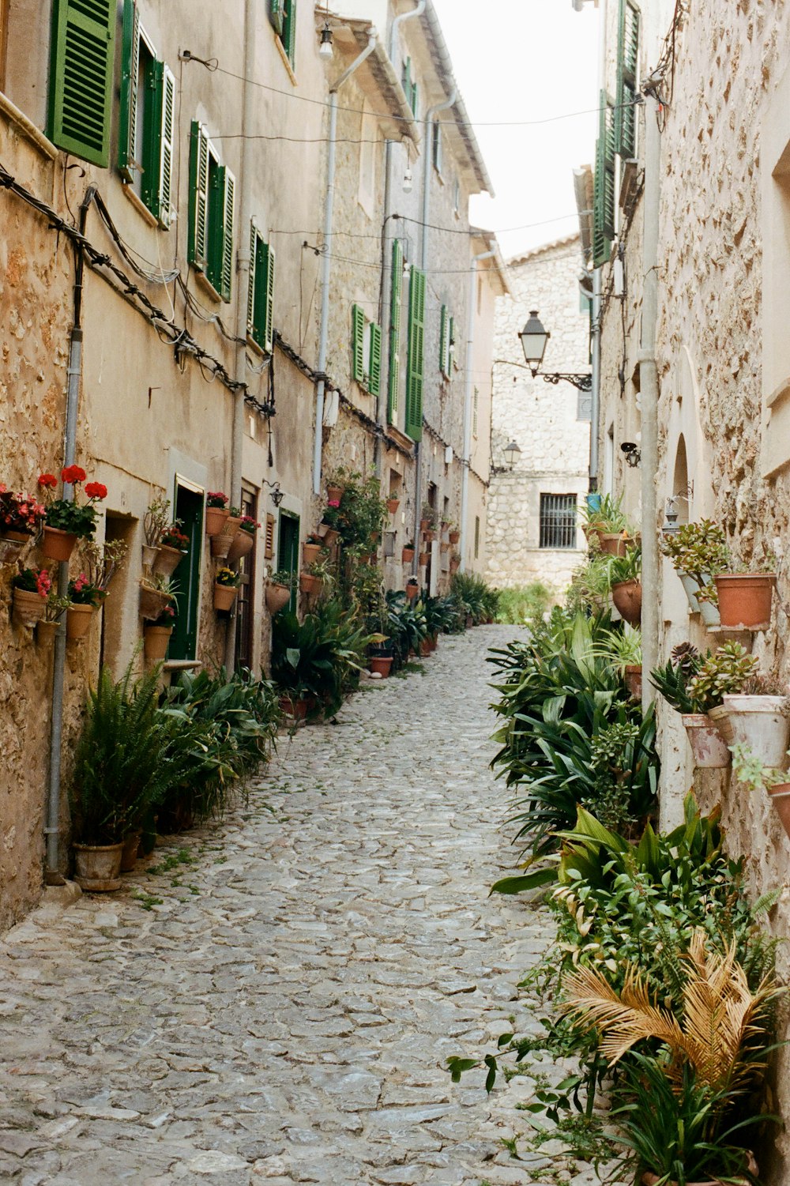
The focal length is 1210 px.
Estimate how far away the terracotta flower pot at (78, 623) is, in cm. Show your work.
Edges: (78, 603), (78, 642)
True size: about 20.2 cm
Size in pixels = 642 - 603 = 39 px
Distance = focal length * true size / size in pixels = 1210 * 20.2 / 39 = 626.7 cm
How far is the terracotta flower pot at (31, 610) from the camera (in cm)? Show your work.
Edges: (30, 591), (30, 627)
True size: about 17.0 cm
Size in pixels = 627 - 591 = 36 px
Distance = focal length * true size / size in pixels = 1210 * 17.0 / 36 = 571.4 cm
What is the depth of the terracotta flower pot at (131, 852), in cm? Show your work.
Edges: (134, 832), (125, 872)
True size: about 22.6 cm
Size in pixels = sqrt((134 - 125)^2 + (872 - 832)^2) = 41 px
Distance = focal length * true size / size in pixels = 1210 * 22.6 / 41 = 667.0 cm
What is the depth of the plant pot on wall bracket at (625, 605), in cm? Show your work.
Edges: (630, 579), (634, 626)
True size: about 30.2 cm
Size in pixels = sqrt((634 - 630)^2 + (626 - 579)^2) = 47 px
Distance = focal length * true size / size in pixels = 1210 * 30.2 / 47 = 777.5 cm
